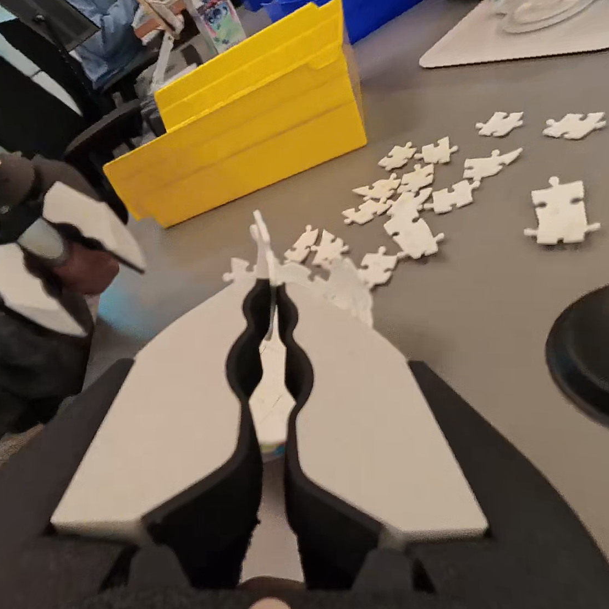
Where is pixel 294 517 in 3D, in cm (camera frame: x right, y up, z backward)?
(-0.2, -3.6, -7.4)

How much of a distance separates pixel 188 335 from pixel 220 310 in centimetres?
1.2

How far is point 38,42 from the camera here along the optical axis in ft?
6.05

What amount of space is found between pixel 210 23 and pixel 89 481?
1.08 m

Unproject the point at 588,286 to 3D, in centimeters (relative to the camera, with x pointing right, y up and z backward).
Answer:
(15.2, 0.9, -25.2)

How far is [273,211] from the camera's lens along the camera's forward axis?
1.518 ft

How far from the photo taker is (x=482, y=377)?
0.788 ft

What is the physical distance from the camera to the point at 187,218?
536 millimetres

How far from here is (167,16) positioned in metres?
1.03

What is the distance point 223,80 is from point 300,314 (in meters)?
0.59

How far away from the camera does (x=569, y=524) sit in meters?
0.07

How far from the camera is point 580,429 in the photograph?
0.668ft

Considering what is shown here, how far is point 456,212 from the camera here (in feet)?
1.11

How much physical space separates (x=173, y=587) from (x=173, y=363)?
0.04 m

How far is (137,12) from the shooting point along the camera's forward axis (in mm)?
1953

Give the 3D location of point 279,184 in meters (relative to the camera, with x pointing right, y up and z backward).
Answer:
(-0.031, 0.133, -0.498)
